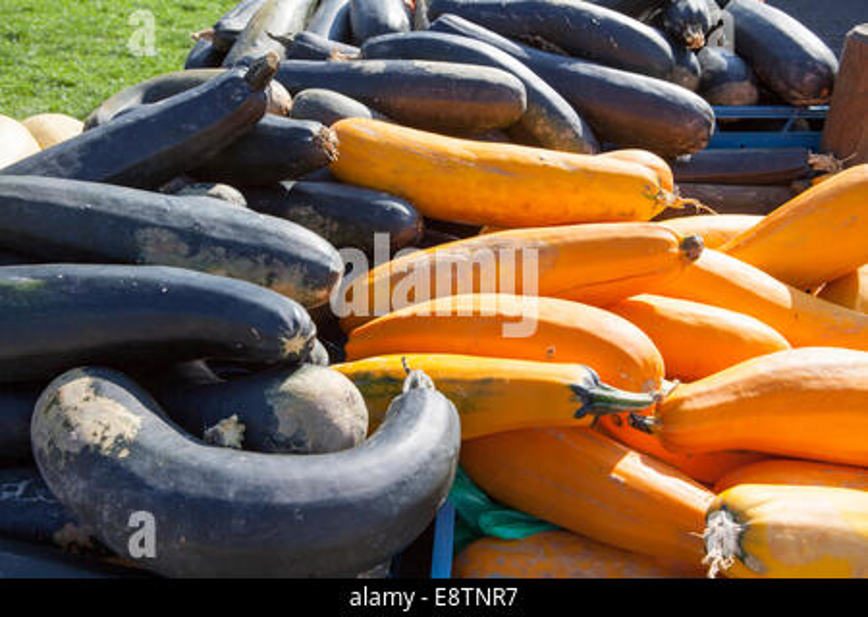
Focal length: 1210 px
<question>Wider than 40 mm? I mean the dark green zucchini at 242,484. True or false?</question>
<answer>True.</answer>
